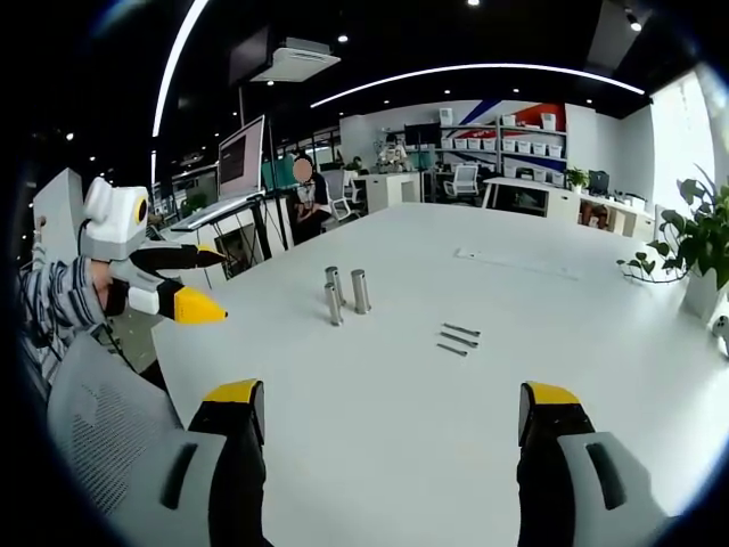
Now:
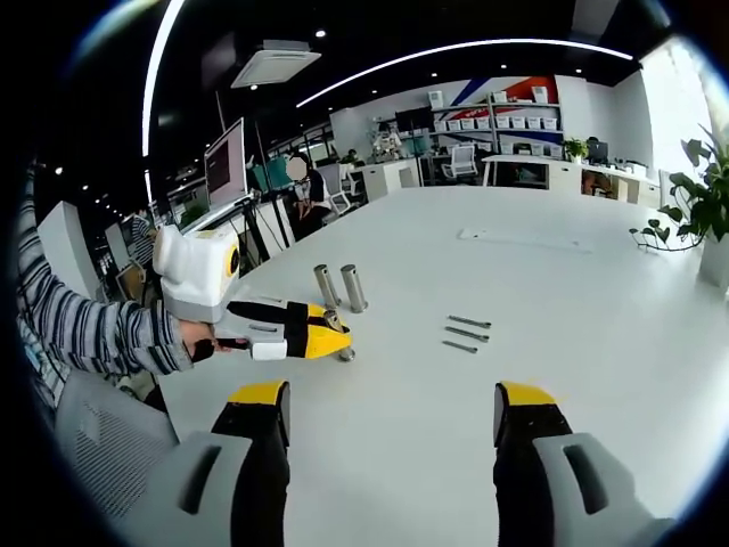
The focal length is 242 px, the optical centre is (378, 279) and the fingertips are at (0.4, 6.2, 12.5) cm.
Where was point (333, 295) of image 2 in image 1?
[339, 296]
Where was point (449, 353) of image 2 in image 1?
[442, 357]
